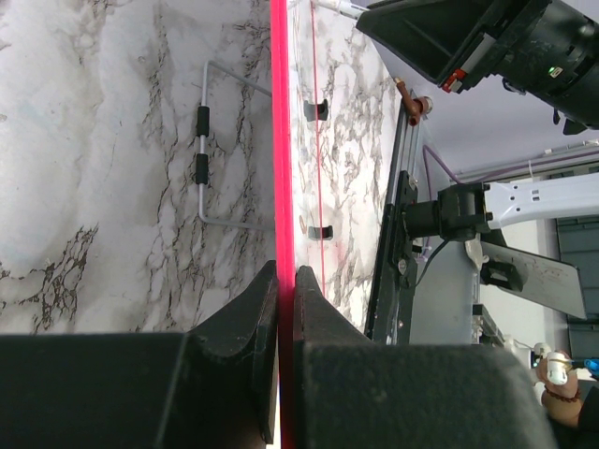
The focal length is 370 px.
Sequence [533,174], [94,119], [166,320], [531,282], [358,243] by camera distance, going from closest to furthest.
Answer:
[94,119], [166,320], [358,243], [533,174], [531,282]

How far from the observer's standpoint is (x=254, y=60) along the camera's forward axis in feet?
1.31

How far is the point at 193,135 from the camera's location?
0.32 metres

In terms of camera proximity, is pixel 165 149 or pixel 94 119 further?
pixel 165 149

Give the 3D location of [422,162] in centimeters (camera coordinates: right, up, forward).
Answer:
(26.2, 14.5, 79.6)

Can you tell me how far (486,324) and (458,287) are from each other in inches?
9.34

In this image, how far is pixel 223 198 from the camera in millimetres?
341

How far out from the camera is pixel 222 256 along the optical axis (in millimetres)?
332

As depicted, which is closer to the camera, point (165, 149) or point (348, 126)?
point (165, 149)

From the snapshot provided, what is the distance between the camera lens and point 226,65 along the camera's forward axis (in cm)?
36.3

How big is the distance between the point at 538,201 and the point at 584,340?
6.156 feet

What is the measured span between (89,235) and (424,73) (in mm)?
275

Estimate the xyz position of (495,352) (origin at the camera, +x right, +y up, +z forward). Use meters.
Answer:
(0.021, -0.013, 0.039)

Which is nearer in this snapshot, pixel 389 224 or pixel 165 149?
pixel 165 149

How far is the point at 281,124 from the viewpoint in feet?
0.41

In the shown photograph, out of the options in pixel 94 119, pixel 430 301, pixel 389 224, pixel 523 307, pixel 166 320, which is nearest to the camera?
pixel 94 119

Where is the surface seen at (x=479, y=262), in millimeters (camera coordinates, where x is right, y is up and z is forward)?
(506, -95, 1039)

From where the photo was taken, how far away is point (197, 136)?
0.32 meters

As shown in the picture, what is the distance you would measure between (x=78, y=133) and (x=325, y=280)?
0.31 metres

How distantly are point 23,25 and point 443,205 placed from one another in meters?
0.55

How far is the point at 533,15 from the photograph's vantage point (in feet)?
0.76

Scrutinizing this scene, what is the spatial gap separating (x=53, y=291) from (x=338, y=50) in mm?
503

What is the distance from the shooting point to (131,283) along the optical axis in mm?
263
